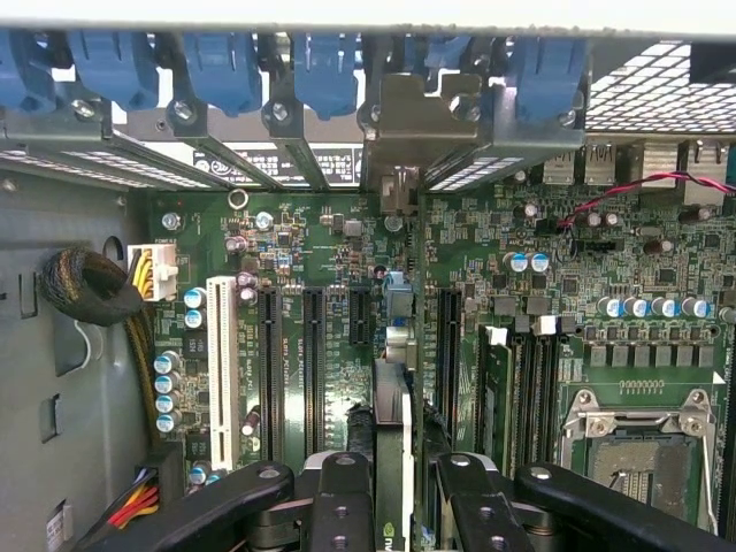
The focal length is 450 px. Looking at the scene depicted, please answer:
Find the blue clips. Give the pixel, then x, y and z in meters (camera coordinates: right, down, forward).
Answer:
[327,68], at (-0.007, -0.039, 0.082)

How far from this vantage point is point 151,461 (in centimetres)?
19.5

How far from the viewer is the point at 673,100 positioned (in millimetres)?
130

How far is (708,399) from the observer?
0.217 m

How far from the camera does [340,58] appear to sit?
0.082 meters

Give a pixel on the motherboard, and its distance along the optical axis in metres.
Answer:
[322,230], 0.205 metres

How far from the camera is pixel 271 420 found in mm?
211

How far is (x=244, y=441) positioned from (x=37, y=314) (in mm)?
105

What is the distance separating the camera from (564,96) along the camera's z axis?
86mm

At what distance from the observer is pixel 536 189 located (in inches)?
8.02

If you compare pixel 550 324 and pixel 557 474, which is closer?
pixel 557 474

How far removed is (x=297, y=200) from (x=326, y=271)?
3.5cm

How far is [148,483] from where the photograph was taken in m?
0.189

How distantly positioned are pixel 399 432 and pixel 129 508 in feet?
0.396

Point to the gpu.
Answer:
(391, 397)

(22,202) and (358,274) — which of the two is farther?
(358,274)

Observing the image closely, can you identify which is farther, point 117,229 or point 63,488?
point 117,229

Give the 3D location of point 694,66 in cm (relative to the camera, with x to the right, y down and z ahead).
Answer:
(5.8, -3.8, 8.0)

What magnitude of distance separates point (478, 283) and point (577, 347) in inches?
2.24

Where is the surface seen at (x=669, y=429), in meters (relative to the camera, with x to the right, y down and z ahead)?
(0.146, 0.071, 0.216)
